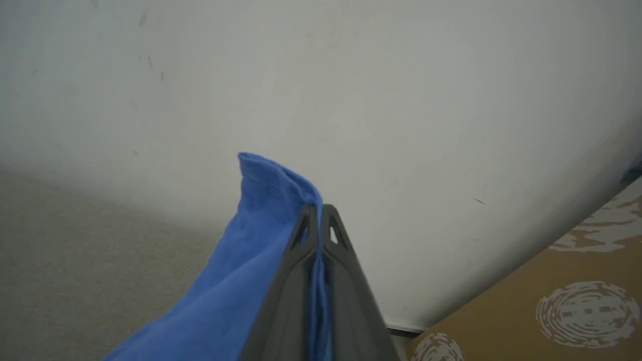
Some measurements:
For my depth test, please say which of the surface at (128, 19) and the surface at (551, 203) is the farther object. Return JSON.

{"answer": "surface at (551, 203)"}

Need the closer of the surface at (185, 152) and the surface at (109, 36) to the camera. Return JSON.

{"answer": "surface at (109, 36)"}

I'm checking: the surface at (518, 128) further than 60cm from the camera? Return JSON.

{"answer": false}

